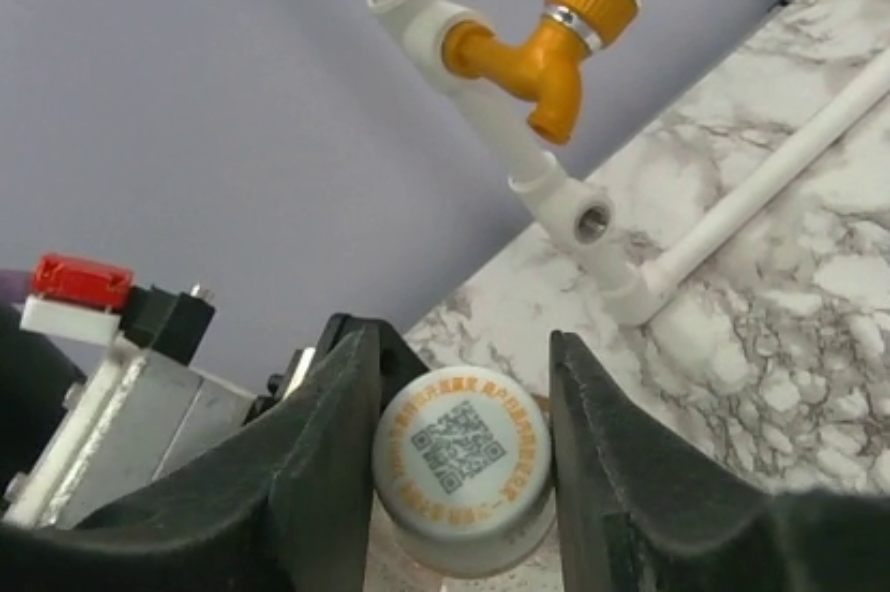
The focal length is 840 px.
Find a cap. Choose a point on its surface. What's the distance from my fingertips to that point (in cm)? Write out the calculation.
Where the fingertips would meet: pixel (471, 354), depth ≈ 14.9 cm
Cap: pixel (462, 442), depth ≈ 13.2 cm
Ahead = object depth − fingertip depth = 13.2 − 14.9 = -1.7 cm
Right of the fingertips ≈ -0.1 cm
Down from the fingertips ≈ 1.2 cm
Distance = √(ahead² + right² + down²) = √((-1.7)² + (-0.1)² + 1.2²) = 2.1 cm
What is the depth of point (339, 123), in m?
0.677
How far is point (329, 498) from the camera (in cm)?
8.9
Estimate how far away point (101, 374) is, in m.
0.167
